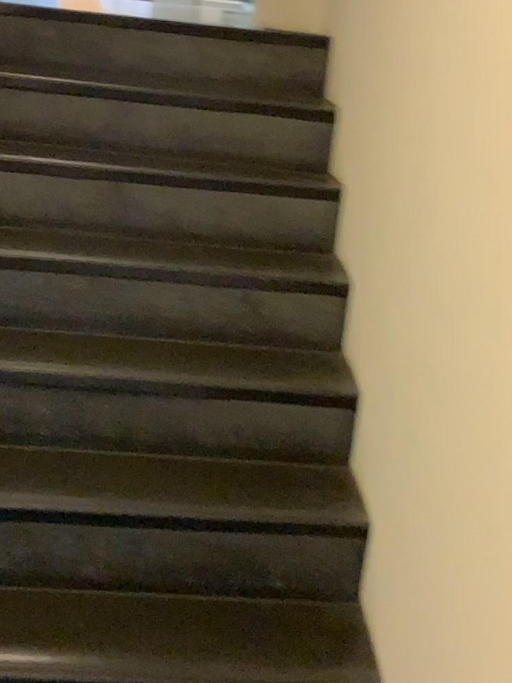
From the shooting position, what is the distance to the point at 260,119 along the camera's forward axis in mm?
2931

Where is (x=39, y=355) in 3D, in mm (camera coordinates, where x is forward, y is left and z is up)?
(2299, 455, -30)

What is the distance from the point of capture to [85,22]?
10.1 ft

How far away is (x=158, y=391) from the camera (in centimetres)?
224

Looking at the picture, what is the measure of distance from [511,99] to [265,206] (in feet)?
4.77

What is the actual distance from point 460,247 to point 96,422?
3.18 ft

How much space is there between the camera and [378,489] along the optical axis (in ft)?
6.32

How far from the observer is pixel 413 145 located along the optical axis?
6.07 feet

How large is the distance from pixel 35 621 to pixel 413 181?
39.7 inches

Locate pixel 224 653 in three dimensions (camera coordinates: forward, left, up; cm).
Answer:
(188, 5, -54)

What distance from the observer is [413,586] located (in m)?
1.62

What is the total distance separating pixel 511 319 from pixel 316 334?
3.94ft

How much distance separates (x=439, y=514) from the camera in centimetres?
152

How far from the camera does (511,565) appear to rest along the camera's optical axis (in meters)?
1.22

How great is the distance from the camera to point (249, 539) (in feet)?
6.67

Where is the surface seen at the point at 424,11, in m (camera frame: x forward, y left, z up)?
(1.85, -0.29, 0.56)
